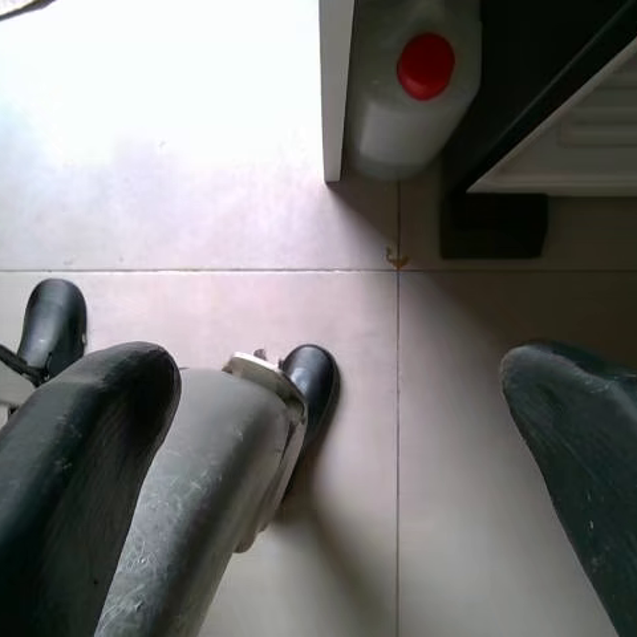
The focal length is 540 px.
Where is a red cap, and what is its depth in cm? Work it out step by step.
Pixel: (417, 78)
Opposite edges: (400, 56), (450, 76)
Size in the image = √((450 − 400)² + (76 − 56)²) = 54 px
True size ≈ 4.0 cm
Distance = focal length × true size ÷ size in the image = 540 × 4.0 ÷ 54 = 40.0 cm
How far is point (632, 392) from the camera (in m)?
0.070
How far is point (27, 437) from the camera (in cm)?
6.5
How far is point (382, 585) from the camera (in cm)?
62.2
